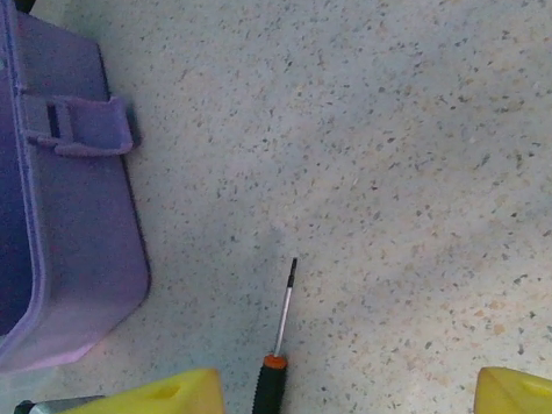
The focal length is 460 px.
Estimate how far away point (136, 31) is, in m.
0.358
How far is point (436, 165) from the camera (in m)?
0.186
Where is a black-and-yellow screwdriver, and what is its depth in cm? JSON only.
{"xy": [271, 385], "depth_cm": 22.3}
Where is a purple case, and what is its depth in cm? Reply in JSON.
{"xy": [58, 245], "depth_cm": 26.8}
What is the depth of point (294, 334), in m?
0.227
